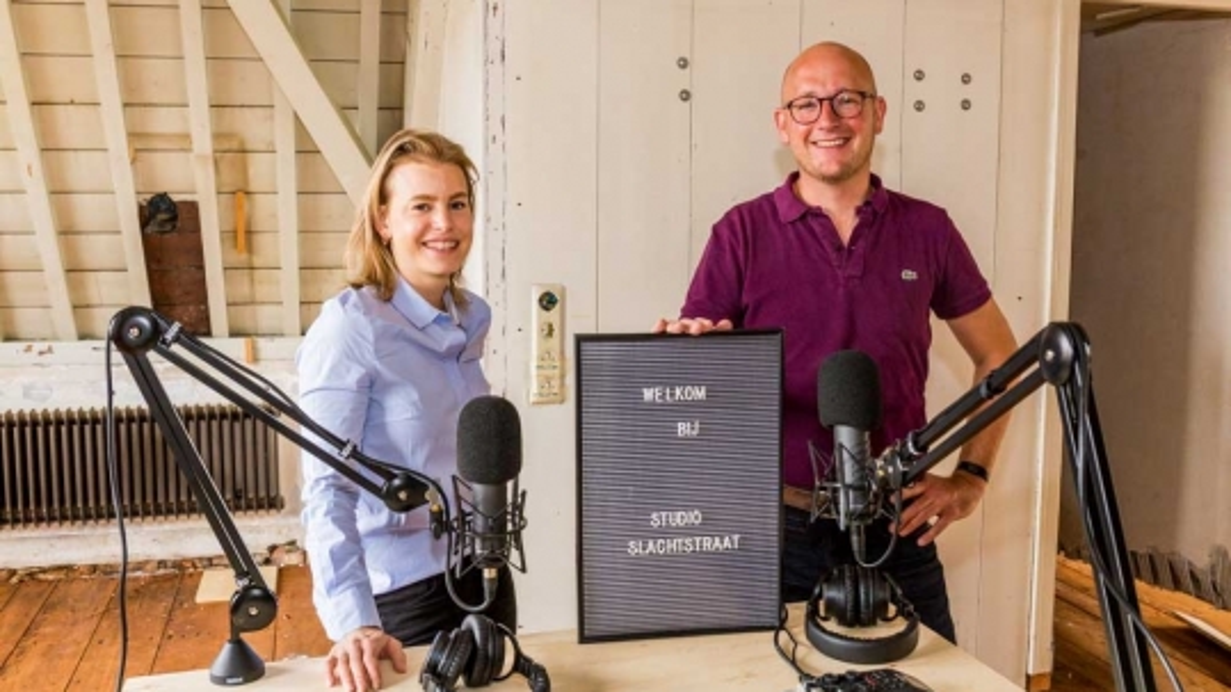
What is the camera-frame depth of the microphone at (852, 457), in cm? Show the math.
Edge pixels: (855, 350), (855, 559)
Real size across the view ~ 24.0 cm
Apparent size = 559 - 350 = 209 px
Focal length ~ 1080 px
Distance from the camera = focal length * real size / apparent size = 1080 * 24.0 / 209 = 124.0 cm
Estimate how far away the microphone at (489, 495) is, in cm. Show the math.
Edge pixels: (491, 394), (497, 572)
Real size across the view ~ 18.8 cm
Apparent size = sqrt((497 - 491)**2 + (572 - 394)**2) = 178 px
Distance from the camera = focal length * real size / apparent size = 1080 * 18.8 / 178 = 114.1 cm
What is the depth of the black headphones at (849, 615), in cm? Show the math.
Edge pixels: (804, 621), (919, 621)
Real size across the view ~ 15.0 cm
Apparent size = 919 - 804 = 115 px
Distance from the camera = focal length * real size / apparent size = 1080 * 15.0 / 115 = 140.9 cm
